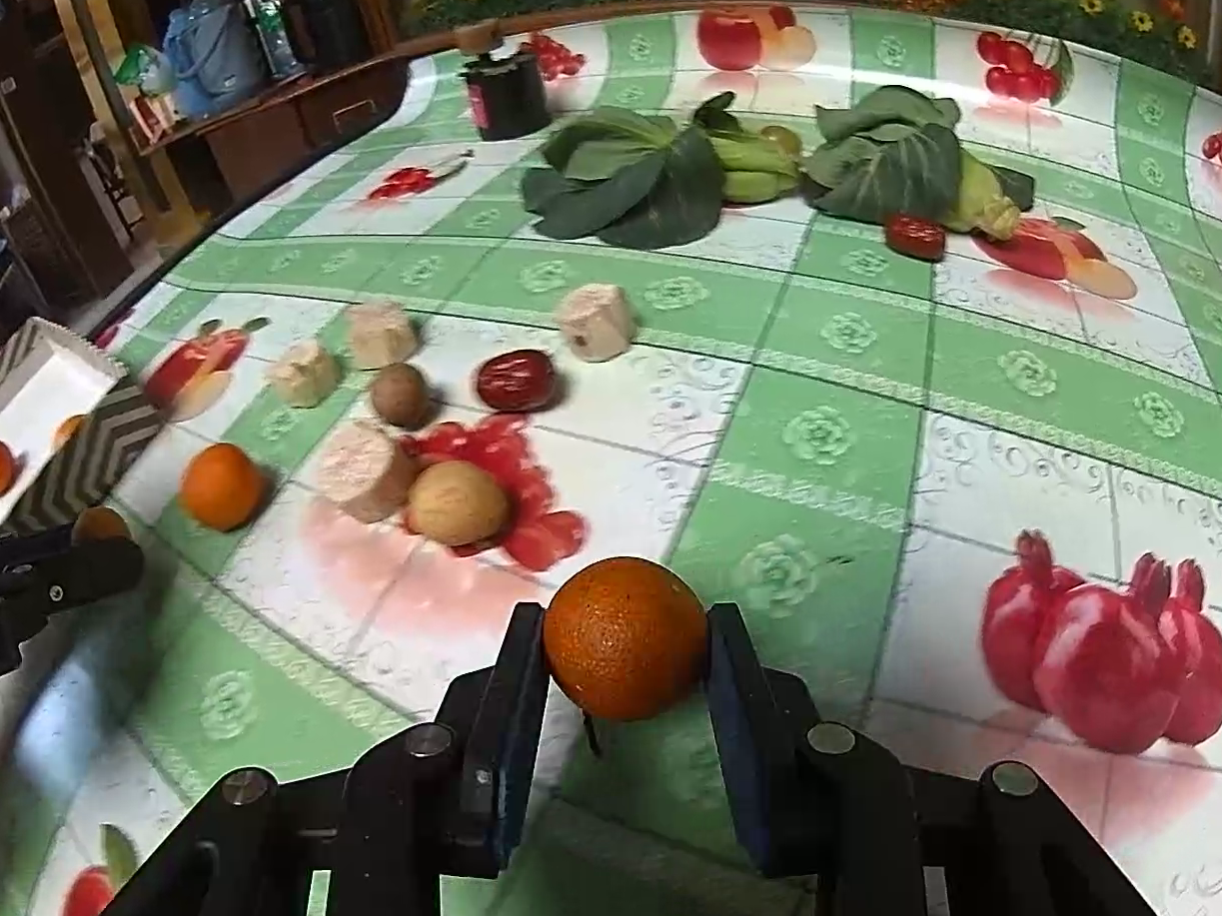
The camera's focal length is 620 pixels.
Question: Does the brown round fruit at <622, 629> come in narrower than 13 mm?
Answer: no

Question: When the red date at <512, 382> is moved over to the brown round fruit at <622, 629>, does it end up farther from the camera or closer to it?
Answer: closer

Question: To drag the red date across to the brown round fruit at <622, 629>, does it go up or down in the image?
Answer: down

